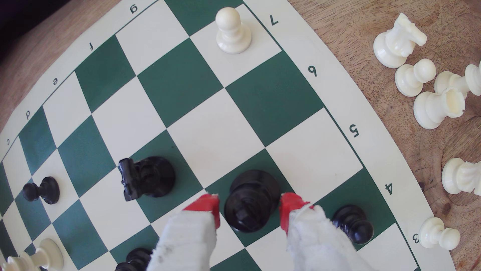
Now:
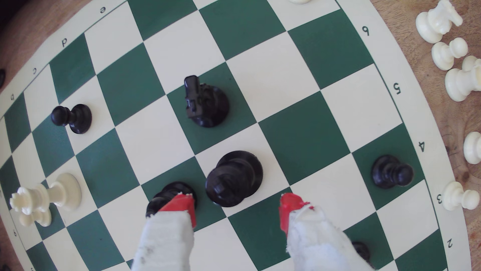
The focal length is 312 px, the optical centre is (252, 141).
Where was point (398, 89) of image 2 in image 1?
[356, 131]
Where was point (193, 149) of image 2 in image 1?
[148, 218]
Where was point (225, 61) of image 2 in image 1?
[166, 128]
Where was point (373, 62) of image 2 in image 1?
[323, 106]
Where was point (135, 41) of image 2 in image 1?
[85, 114]
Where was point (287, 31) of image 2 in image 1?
[224, 87]
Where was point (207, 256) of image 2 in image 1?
out of view
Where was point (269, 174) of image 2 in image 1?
[222, 238]
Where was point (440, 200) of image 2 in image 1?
[417, 240]
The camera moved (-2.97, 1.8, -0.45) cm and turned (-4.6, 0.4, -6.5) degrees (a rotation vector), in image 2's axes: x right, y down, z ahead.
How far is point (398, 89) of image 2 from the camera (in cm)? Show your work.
In image 1: (356, 131)
Lens distortion: too large to triangulate
Depth by eye ~ 15.4 cm
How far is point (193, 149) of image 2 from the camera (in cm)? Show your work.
In image 1: (148, 218)
Lens distortion: too large to triangulate
Depth by eye ~ 16.0 cm
